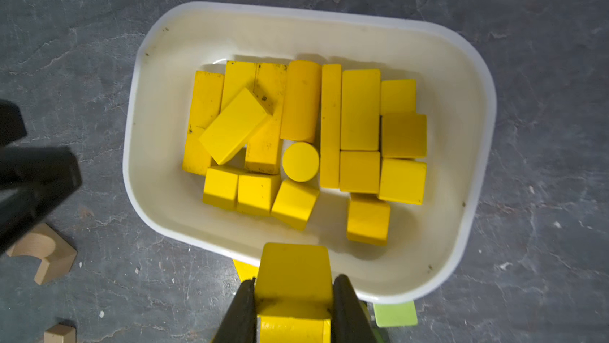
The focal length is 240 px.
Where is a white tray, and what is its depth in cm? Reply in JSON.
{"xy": [201, 35], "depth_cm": 20.5}
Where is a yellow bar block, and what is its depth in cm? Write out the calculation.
Location: (302, 94)
Edges: (284, 99), (319, 103)
Span in pixels = √((319 − 284)² + (103 − 99)²) = 35 px
True span ≈ 2.9 cm
Distance from the camera = focal length × true span / span in pixels = 240 × 2.9 / 35 = 19.9 cm
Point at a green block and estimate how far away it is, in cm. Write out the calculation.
Location: (394, 316)
Edges: (375, 316), (416, 313)
Span in pixels = √((416 − 375)² + (316 − 313)²) = 41 px
True span ≈ 3.0 cm
Distance from the camera = focal length × true span / span in pixels = 240 × 3.0 / 41 = 17.6 cm
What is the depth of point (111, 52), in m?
0.273
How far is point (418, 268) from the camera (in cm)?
16.0
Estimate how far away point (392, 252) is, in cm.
18.9
